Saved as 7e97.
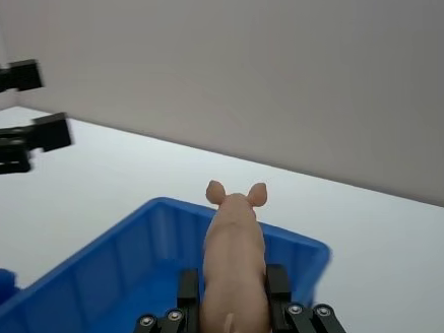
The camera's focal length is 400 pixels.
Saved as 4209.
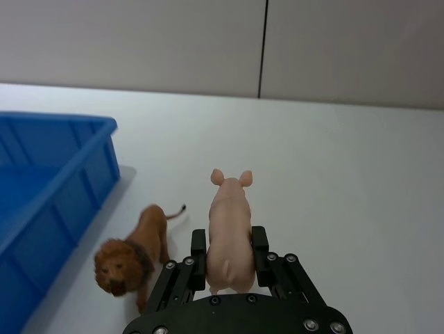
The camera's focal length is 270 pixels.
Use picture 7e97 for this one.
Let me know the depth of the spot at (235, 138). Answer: roughly 651 mm
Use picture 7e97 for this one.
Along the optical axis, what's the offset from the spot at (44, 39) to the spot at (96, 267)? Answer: roughly -474 mm
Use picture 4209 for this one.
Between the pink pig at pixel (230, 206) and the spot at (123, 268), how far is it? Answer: roughly 74 mm
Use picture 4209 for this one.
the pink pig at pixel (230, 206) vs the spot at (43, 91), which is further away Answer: the spot at (43, 91)
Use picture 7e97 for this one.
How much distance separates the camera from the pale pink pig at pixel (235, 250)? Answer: roughly 162 mm
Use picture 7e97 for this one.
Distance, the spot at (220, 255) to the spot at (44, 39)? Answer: roughly 790 mm
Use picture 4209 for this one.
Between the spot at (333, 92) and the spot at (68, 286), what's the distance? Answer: roughly 482 mm
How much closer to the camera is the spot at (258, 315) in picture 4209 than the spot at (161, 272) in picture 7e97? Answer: 293 mm
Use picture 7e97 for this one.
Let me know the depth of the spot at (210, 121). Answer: roughly 663 mm
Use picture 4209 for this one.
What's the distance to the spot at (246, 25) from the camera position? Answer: roughly 445 mm
